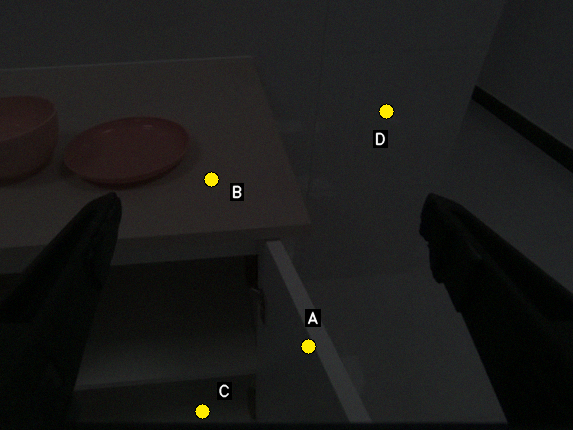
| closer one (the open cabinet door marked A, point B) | the open cabinet door marked A |
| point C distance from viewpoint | 85 cm |
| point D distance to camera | 103 cm |
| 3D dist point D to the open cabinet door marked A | 81 cm |
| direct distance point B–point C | 62 cm |
